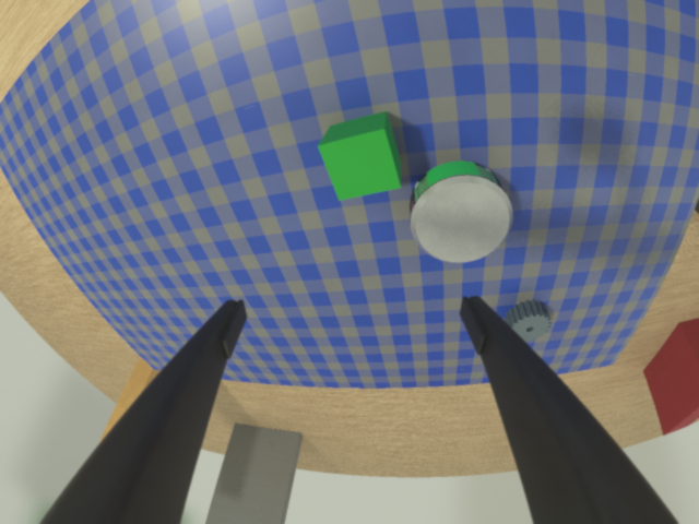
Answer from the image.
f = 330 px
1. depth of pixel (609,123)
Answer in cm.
about 19.3 centimeters
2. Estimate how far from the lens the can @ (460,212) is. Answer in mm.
about 237 millimeters
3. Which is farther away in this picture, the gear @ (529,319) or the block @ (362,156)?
the gear
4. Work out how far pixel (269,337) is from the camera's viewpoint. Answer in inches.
about 17.8 inches
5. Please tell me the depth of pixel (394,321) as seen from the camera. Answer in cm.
about 38.9 centimeters
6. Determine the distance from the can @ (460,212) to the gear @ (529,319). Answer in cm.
about 17.9 centimeters
